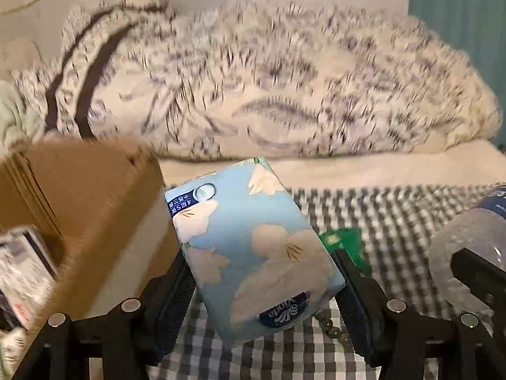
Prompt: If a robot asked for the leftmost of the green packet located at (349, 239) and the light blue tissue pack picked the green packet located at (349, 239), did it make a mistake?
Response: Yes.

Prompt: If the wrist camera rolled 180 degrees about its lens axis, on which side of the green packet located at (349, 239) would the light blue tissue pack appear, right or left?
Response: Right.

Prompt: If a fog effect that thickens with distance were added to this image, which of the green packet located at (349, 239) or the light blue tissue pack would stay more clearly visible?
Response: The light blue tissue pack.

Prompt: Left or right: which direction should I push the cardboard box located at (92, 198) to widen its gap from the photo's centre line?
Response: Left.

